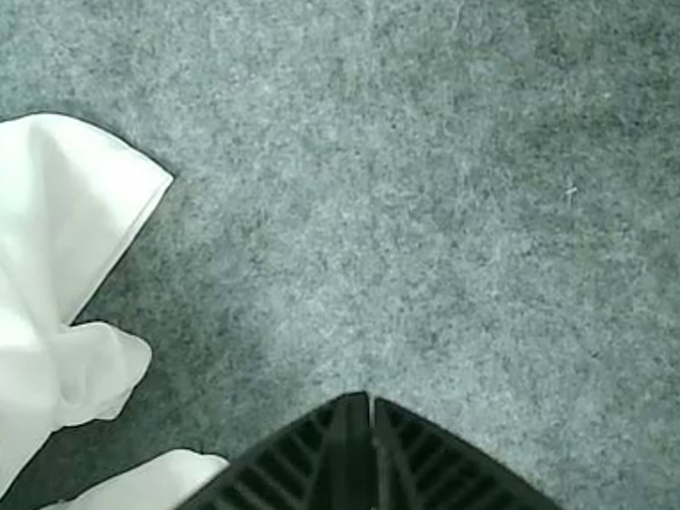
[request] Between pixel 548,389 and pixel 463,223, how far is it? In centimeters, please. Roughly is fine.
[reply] 6cm.
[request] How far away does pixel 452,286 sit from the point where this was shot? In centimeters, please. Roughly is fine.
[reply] 24cm.
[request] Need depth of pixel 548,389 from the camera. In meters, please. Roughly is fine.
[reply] 0.24m.
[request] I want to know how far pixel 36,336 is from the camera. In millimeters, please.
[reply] 215mm.
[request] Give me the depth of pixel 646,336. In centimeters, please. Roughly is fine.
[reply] 23cm.
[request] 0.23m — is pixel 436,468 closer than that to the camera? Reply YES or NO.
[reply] YES.
